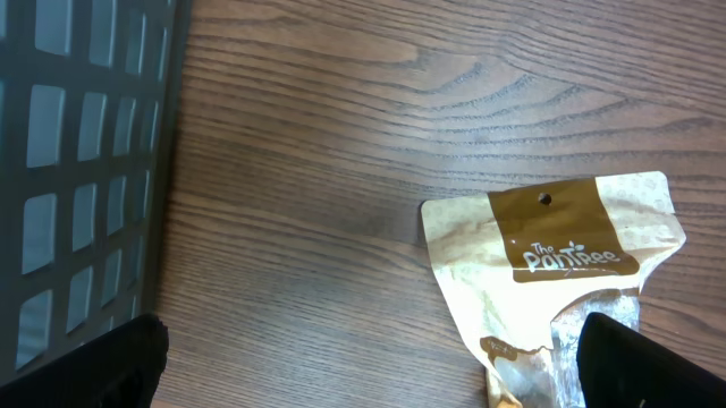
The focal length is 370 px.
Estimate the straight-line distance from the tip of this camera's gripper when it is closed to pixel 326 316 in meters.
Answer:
0.17

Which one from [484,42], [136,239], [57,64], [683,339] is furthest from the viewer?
[683,339]

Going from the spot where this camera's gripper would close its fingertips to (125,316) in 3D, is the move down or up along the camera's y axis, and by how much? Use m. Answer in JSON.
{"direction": "down", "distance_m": 0.028}

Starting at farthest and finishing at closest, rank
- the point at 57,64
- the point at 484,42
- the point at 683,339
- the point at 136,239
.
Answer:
1. the point at 683,339
2. the point at 484,42
3. the point at 136,239
4. the point at 57,64

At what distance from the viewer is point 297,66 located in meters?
0.23

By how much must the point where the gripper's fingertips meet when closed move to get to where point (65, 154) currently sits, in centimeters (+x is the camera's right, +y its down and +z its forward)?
(-10.6, -5.2, 3.5)

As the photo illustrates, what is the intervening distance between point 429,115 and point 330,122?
2.44 inches

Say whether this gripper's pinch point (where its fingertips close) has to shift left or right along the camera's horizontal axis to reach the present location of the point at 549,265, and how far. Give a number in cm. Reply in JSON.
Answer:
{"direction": "right", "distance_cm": 10.6}

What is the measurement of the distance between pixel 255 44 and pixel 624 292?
0.27m

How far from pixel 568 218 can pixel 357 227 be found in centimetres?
13.1

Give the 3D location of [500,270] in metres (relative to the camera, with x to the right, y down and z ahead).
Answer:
(0.077, 0.037, 0.209)

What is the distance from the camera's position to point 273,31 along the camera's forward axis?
0.733ft

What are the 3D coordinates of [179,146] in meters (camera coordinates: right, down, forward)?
(-0.120, -0.038, 0.238)

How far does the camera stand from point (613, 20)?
21.7 centimetres

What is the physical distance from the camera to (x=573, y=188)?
0.23m

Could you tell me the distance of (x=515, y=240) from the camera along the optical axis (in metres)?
0.22

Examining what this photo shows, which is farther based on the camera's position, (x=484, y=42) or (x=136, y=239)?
(x=484, y=42)

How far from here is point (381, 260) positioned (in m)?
0.25

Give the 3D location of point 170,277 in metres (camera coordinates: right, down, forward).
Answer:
(-0.135, 0.050, 0.255)

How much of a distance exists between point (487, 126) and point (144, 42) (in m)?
0.19

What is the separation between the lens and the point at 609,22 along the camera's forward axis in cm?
21.7

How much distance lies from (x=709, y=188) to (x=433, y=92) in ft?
0.62

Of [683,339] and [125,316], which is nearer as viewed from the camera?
[125,316]

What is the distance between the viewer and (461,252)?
0.23m

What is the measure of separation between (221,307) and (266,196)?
87mm

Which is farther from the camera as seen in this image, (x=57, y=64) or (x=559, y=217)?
(x=559, y=217)

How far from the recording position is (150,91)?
0.18 metres
